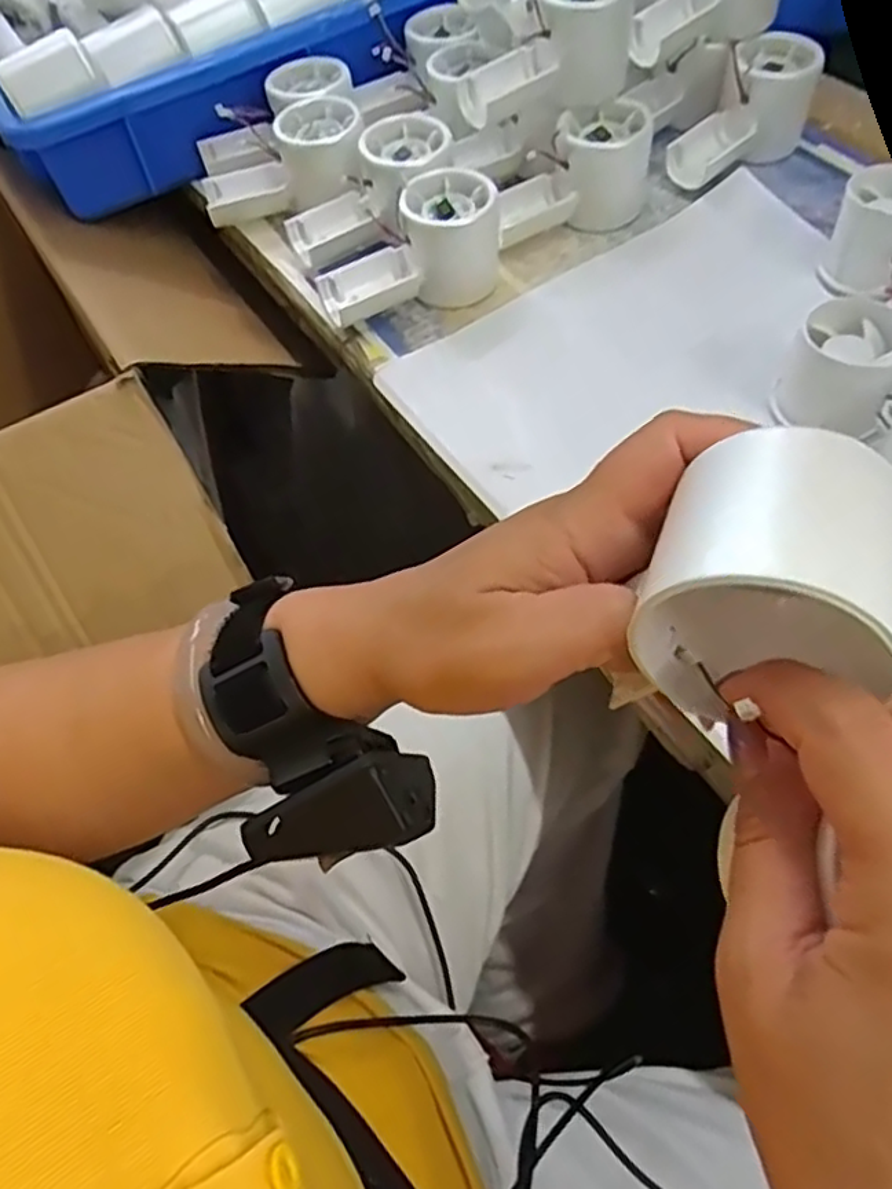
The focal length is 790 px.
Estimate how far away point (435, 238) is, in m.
0.444
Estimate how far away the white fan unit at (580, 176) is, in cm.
50.2
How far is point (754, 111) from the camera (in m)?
0.490
